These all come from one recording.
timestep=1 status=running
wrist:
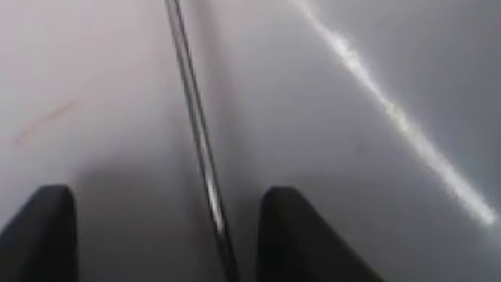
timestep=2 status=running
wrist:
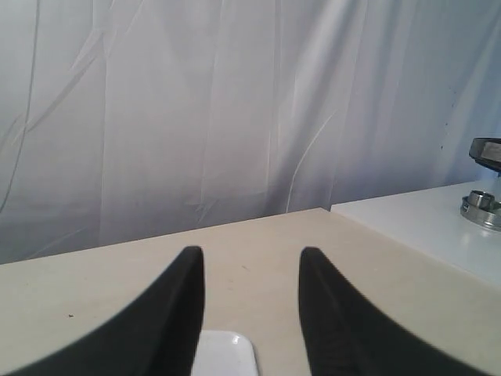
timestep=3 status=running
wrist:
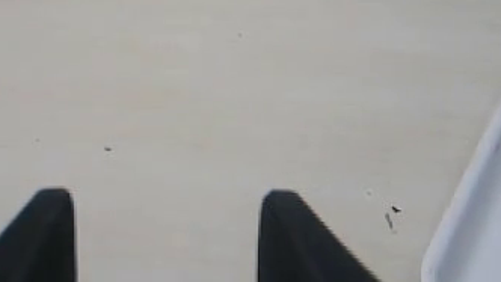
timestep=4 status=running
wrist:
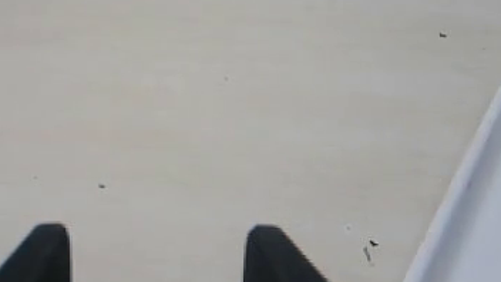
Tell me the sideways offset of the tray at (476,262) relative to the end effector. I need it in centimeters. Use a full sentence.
Measured sideways from the fingers, the position of the tray at (476,262) is 14.5 cm to the right.
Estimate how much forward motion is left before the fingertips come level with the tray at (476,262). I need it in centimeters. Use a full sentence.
Along where the gripper points, the separation between its tips and the tray at (476,262) is 17.2 cm.
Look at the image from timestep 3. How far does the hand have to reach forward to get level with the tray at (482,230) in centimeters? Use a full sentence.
Ignoring sideways offset, the tray at (482,230) is ahead of the fingertips along the tool axis by 17.0 cm.
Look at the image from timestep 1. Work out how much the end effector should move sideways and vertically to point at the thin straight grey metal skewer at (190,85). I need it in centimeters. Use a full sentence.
Getting the TCP in line with the thin straight grey metal skewer at (190,85) takes 0.3 cm to the right and 1.9 cm up.
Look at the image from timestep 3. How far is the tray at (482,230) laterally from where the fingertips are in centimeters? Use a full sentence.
Compared with the fingertips, the tray at (482,230) sits off to the side by 13.5 cm to the right.
